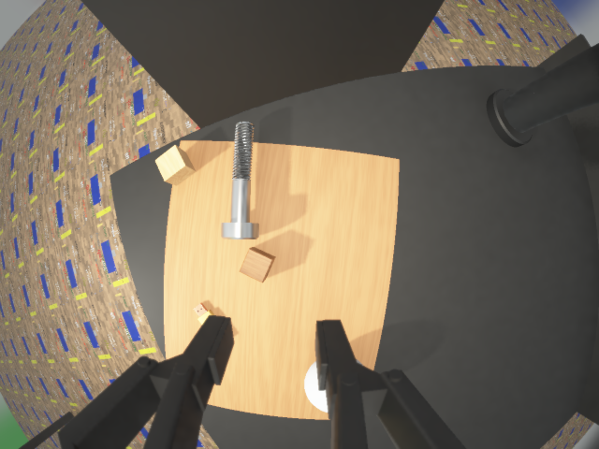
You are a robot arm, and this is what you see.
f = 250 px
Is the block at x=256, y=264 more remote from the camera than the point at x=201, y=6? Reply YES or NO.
NO

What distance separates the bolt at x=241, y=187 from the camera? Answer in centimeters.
Approx. 23.6 cm

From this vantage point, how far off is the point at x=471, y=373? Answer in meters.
Approx. 0.254 m

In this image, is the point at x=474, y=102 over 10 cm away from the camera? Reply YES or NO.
YES

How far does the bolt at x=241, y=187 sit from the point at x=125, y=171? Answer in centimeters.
Approx. 17.4 cm

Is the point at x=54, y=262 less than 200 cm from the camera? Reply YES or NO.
YES

